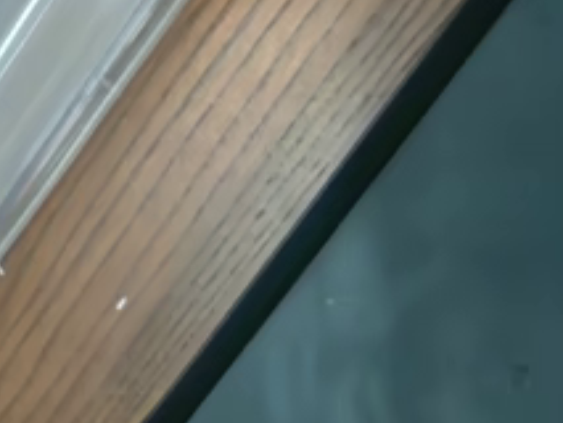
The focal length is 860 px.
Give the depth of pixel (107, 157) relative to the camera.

About 35.3 cm.

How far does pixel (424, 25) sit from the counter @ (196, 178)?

roughly 10.5 cm

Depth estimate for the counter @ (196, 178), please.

Looks like 34.5 cm.

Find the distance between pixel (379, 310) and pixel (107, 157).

Approximately 12.5 cm.

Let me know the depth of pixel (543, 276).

That's 31.8 cm.

